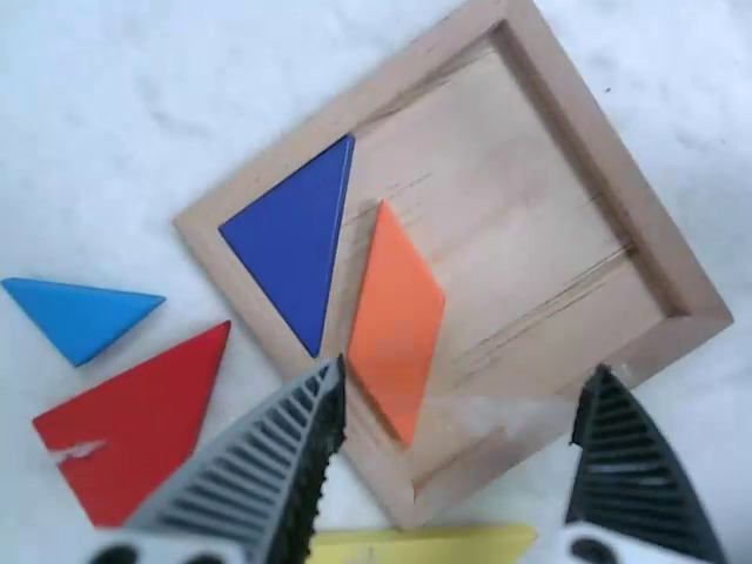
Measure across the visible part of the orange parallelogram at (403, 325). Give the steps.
Real size ≈ 2.6 cm
Endpoints: (356, 315), (439, 333)
Size in pixels = √((439 - 356)² + (333 - 315)²) = 85 px
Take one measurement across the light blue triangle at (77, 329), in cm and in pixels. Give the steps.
Real size ≈ 2.5 cm
Endpoints: (73, 364), (83, 286)
Size in pixels = √((83 - 73)² + (364 - 286)²) = 79 px
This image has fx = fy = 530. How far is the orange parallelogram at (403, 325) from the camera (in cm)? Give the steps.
Distance = focal length · real size / size in pixels = 530 · 2.6 / 85 = 16.2 cm
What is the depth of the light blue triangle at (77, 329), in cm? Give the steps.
Distance = focal length · real size / size in pixels = 530 · 2.5 / 79 = 16.8 cm
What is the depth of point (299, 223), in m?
0.157
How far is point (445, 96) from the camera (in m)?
0.159
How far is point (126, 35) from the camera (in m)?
0.159
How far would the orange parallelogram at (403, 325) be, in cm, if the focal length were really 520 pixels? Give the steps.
Distance = focal length · real size / size in pixels = 520 · 2.6 / 85 = 15.9 cm
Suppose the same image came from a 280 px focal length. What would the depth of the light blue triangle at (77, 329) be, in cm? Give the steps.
Distance = focal length · real size / size in pixels = 280 · 2.5 / 79 = 8.9 cm
